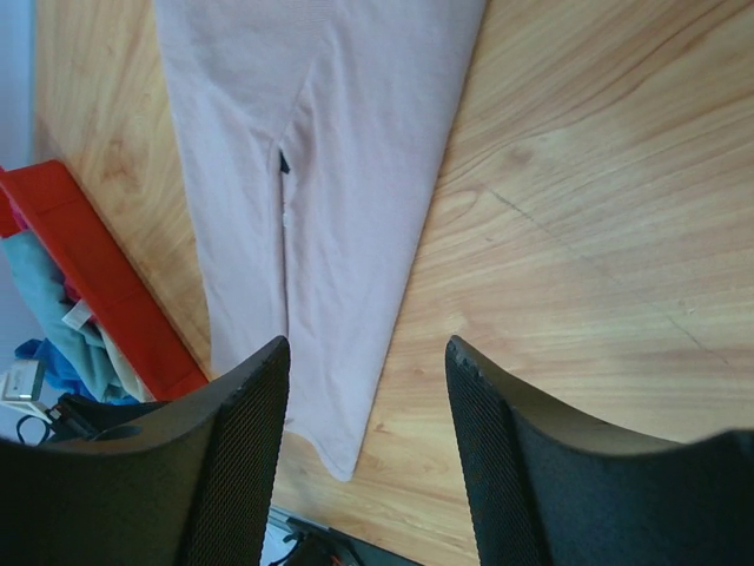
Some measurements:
Determine the axial distance between the fingertips and the pink cloth at (346, 85). Roughly is fine. Reply in plain English.
Approximately 15 centimeters.
hand lined up w/ the pink cloth at (346, 85) to within 3 centimeters?
yes
